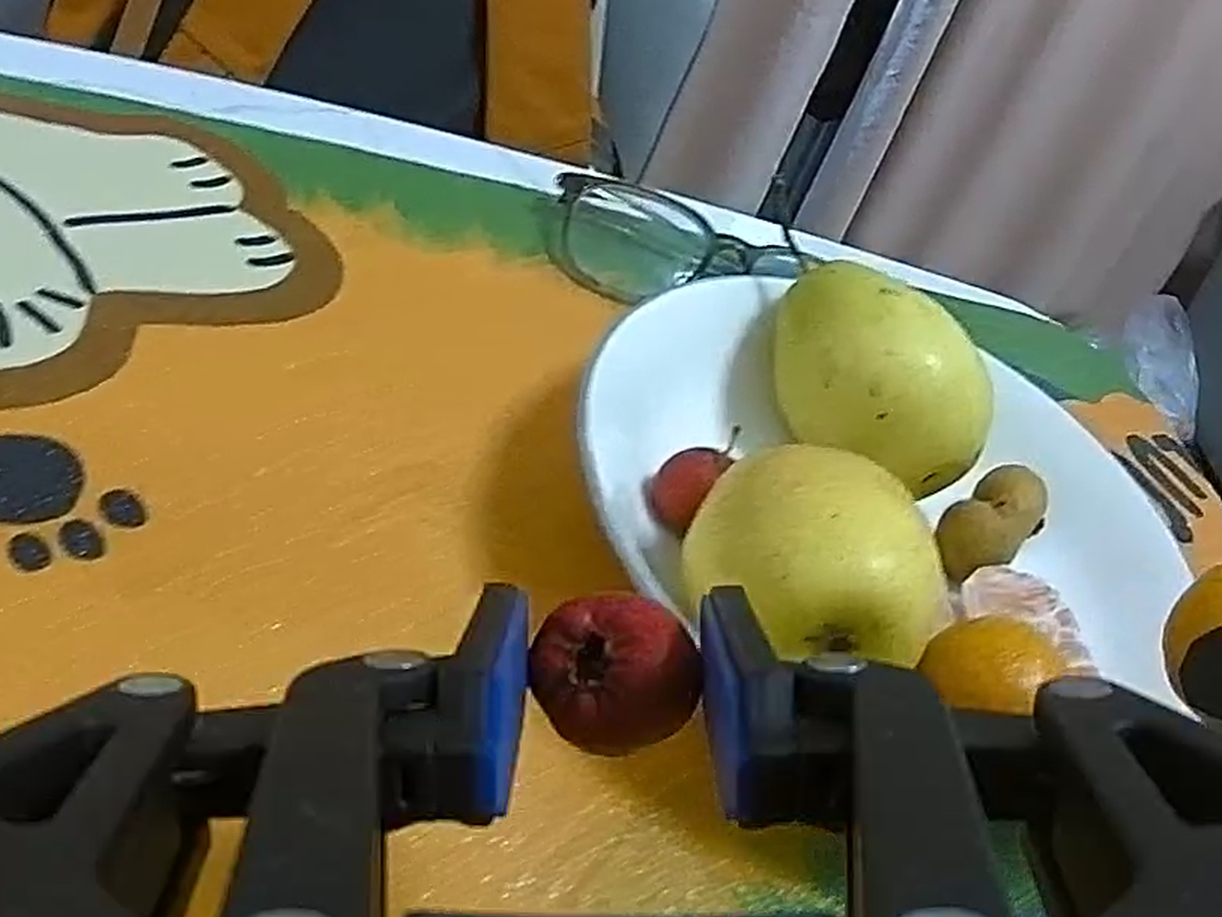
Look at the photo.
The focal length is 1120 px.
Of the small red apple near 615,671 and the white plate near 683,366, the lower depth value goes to the small red apple.
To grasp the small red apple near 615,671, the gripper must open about 2.0 centimeters.
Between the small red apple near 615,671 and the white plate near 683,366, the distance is 21.3 centimeters.
